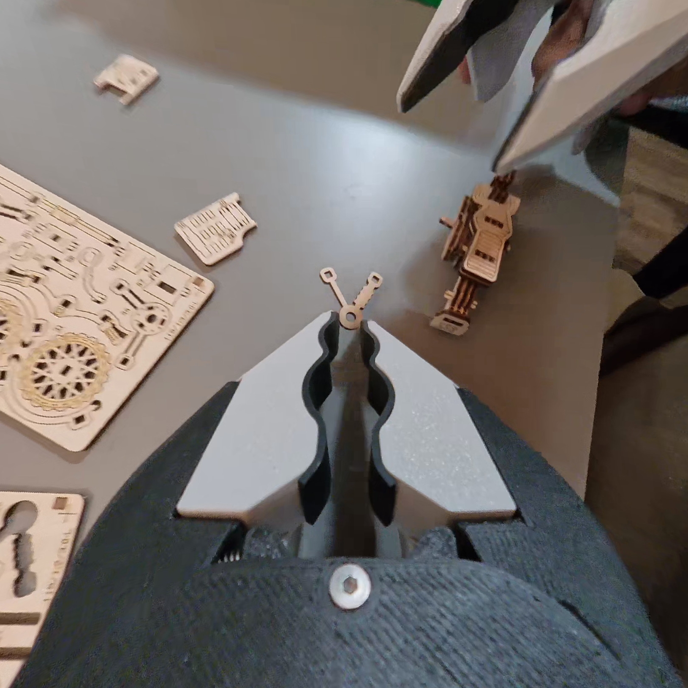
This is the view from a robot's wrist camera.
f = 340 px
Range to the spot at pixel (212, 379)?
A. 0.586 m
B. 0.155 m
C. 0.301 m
B
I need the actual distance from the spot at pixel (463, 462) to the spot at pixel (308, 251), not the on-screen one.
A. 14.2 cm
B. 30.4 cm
A
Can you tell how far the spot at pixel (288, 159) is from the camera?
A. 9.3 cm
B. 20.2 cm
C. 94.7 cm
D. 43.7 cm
B
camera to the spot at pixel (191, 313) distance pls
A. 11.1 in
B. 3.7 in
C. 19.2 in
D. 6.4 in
D
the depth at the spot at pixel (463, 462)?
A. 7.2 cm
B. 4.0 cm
A
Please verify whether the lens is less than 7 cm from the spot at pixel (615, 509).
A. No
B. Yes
A
